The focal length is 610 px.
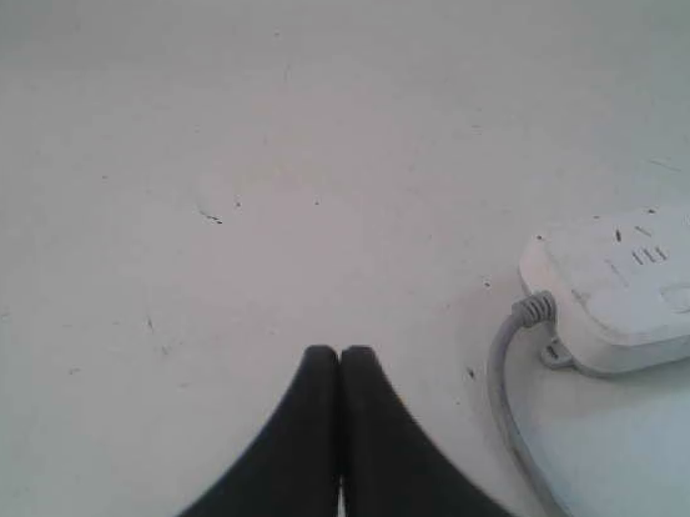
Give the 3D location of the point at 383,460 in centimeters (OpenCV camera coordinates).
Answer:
(0.5, 2.5, 8.0)

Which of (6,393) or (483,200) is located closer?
(6,393)

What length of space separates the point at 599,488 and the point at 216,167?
0.777ft

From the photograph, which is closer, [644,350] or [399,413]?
[399,413]

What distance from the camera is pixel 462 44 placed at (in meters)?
0.46

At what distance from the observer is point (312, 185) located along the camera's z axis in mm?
335

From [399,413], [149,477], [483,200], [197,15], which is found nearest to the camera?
[399,413]

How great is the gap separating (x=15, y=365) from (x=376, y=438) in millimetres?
214

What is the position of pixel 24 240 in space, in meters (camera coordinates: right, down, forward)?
(-0.153, -0.009, 0.292)

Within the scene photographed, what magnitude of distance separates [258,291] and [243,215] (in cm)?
5.2

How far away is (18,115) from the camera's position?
0.36 meters

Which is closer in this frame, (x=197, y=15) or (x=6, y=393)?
(x=6, y=393)

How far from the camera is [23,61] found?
1.300ft

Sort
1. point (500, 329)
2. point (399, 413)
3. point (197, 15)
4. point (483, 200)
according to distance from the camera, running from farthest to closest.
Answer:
point (197, 15) → point (483, 200) → point (500, 329) → point (399, 413)

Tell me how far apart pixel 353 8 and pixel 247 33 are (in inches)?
3.67

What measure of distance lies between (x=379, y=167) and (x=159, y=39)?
202 mm

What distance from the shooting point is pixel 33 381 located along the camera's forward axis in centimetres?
24.5

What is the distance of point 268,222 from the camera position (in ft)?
1.03

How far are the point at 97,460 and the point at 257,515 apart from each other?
0.604 ft

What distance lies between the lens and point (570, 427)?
0.818 feet

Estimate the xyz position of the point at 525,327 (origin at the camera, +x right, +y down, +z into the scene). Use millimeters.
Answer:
(79, 30, 274)

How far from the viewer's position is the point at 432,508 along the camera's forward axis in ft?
0.23

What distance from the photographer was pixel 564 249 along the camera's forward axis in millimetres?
272
